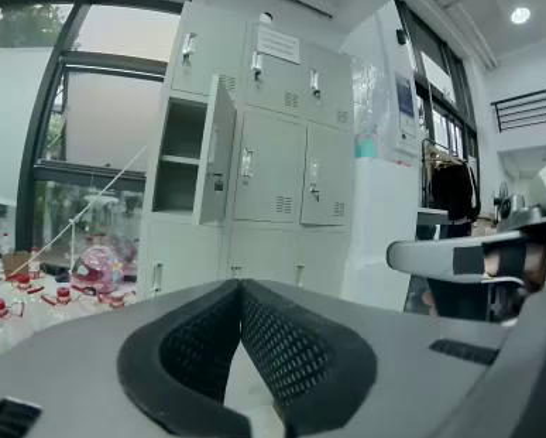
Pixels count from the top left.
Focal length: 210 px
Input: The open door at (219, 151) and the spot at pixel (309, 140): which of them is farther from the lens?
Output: The spot at pixel (309, 140)
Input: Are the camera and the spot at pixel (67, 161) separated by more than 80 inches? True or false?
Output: False
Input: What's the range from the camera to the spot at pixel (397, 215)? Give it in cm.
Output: 119 centimeters
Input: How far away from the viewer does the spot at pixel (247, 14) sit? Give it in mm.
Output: 1171 millimeters
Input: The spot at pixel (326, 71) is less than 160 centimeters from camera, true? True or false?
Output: True
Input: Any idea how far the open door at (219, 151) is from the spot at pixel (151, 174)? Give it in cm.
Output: 27 centimeters
